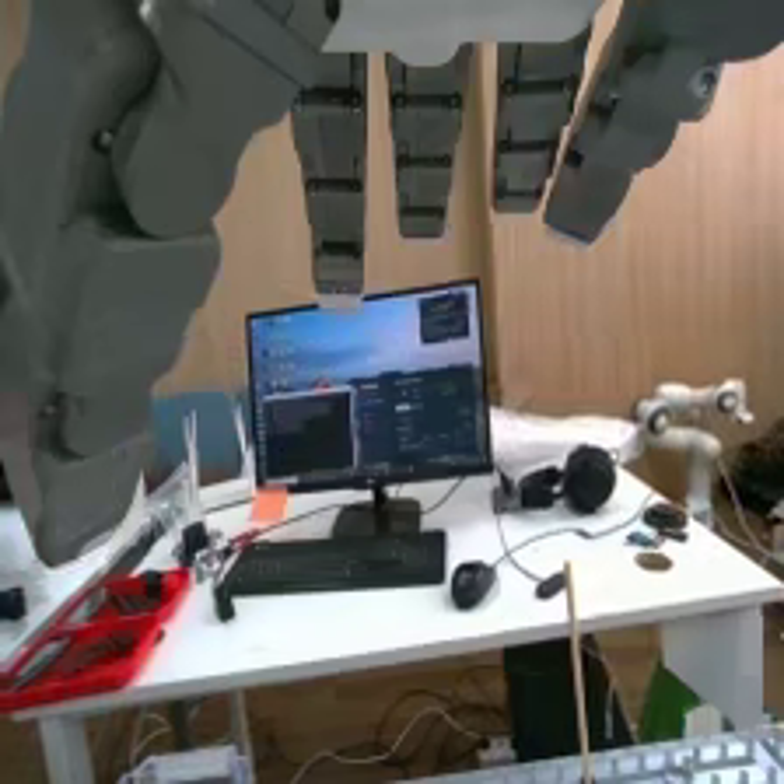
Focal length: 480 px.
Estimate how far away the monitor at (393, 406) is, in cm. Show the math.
Real size: about 53.9 cm
Endpoints: (252, 416), (486, 401)
Size in the image = sqrt((486 - 252)^2 + (416 - 401)^2) = 234 px
Depth = focal length * real size / size in the image = 480 * 53.9 / 234 = 110.6 cm
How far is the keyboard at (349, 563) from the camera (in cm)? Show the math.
Real size: about 42.9 cm
Endpoints: (228, 571), (441, 558)
Size in the image = sqrt((441 - 228)^2 + (571 - 558)^2) = 213 px
Depth = focal length * real size / size in the image = 480 * 42.9 / 213 = 96.7 cm
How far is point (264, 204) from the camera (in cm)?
274.3
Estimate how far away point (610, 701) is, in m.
0.933
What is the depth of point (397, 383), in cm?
107.6
